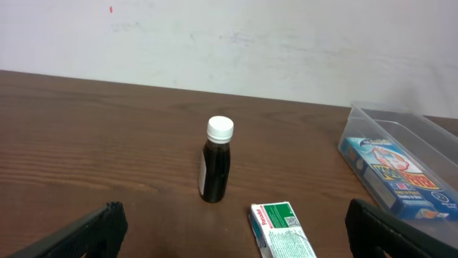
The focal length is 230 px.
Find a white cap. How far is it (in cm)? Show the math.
Pixel: (220, 129)
Endpoints: (220, 116), (220, 143)
Size in the image = 143 - 116 = 27 px
Real size ≈ 3.2 cm
Distance = focal length * real size / size in the image = 230 * 3.2 / 27 = 27.3 cm
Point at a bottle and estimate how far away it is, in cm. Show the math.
Pixel: (215, 161)
Endpoints: (201, 157), (229, 161)
Size in the image = sqrt((229 - 201)^2 + (161 - 157)^2) = 28 px
Real size ≈ 3.5 cm
Distance = focal length * real size / size in the image = 230 * 3.5 / 28 = 28.8 cm
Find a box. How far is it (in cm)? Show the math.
Pixel: (282, 240)
Endpoints: (257, 241), (299, 225)
Size in the image = sqrt((299 - 257)^2 + (241 - 225)^2) = 45 px
Real size ≈ 5.0 cm
Distance = focal length * real size / size in the image = 230 * 5.0 / 45 = 25.6 cm
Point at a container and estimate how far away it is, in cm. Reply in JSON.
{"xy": [424, 142], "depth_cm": 39.6}
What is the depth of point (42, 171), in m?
0.31
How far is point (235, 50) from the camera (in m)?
0.57
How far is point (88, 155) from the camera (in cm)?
35.4
